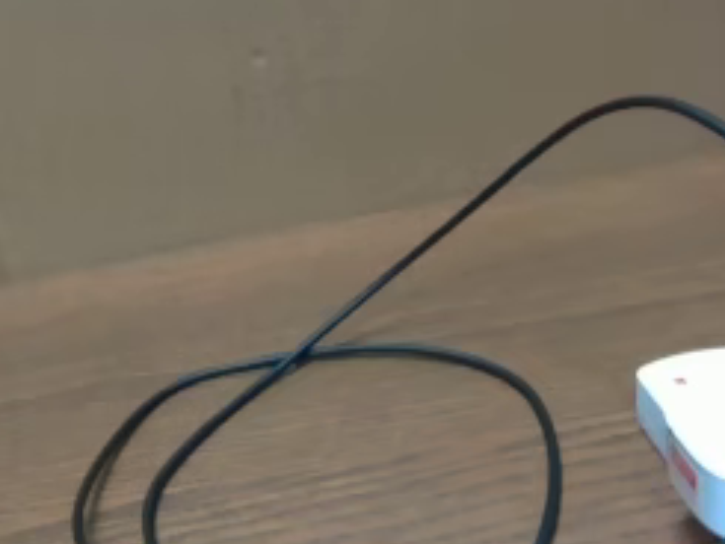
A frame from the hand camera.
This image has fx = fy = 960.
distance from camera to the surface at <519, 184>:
63.7 centimeters
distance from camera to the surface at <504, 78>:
61.2 centimeters
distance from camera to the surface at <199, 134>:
60.3 centimeters
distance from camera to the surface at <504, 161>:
63.5 centimeters
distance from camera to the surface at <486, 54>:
60.4 centimeters
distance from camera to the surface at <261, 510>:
38.8 centimeters
